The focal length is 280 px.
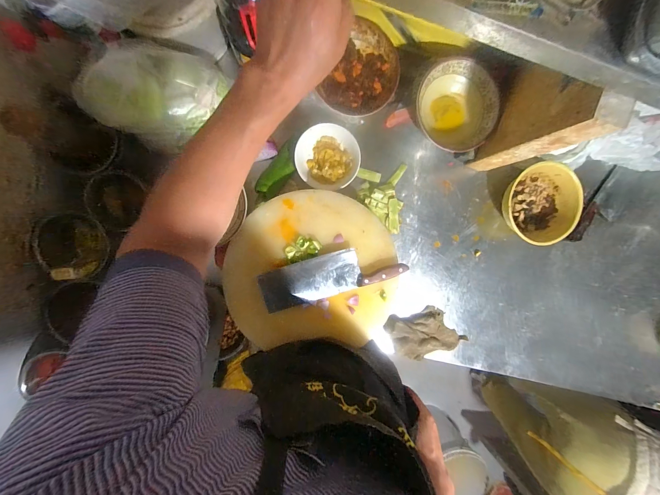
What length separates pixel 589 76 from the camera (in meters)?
0.363

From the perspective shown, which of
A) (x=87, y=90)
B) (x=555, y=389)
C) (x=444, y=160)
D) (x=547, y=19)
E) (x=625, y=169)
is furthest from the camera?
(x=555, y=389)

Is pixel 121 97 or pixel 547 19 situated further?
pixel 121 97

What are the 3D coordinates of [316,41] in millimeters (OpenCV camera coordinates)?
(-14, -209, 285)

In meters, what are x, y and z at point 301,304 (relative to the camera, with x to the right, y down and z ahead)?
(-0.064, 0.131, 0.641)

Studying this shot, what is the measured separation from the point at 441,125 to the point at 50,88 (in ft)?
2.612

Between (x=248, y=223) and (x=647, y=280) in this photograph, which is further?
(x=647, y=280)

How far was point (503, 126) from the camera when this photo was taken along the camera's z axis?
601mm

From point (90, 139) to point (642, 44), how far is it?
90.3 centimetres

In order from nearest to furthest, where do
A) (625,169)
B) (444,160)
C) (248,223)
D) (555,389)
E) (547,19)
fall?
(547,19) < (248,223) < (444,160) < (625,169) < (555,389)

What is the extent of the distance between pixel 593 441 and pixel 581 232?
64.5cm

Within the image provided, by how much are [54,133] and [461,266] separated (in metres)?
0.959

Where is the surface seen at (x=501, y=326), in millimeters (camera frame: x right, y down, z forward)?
(494, 228, 807)

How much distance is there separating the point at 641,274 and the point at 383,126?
2.913ft

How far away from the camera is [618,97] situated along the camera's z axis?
1.249 feet

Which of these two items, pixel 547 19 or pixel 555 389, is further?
pixel 555 389

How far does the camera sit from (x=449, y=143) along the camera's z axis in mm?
671

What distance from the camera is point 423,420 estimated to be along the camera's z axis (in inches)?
21.62

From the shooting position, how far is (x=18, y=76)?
468 mm

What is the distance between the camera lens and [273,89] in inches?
11.85

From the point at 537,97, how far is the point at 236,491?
28.00 inches

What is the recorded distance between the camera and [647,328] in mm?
840

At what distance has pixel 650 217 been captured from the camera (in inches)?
32.64
